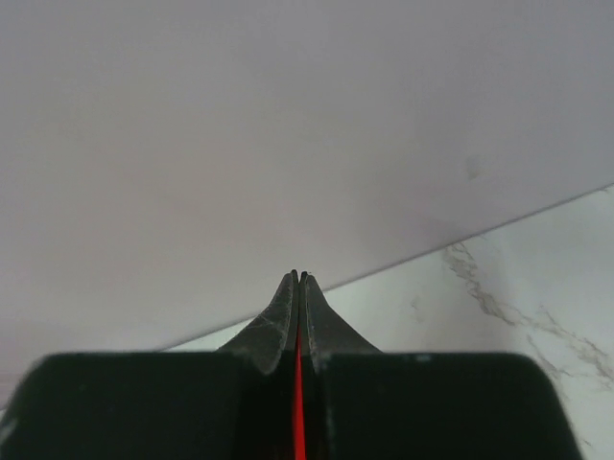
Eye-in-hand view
The distance from the camera to the surface at column 411, row 261 is 0.290 metres.
Given the surface at column 294, row 293 and the surface at column 21, row 360, the farther one from the lens is the surface at column 21, row 360.
The surface at column 314, row 298 has a depth from the camera of 0.115 metres.
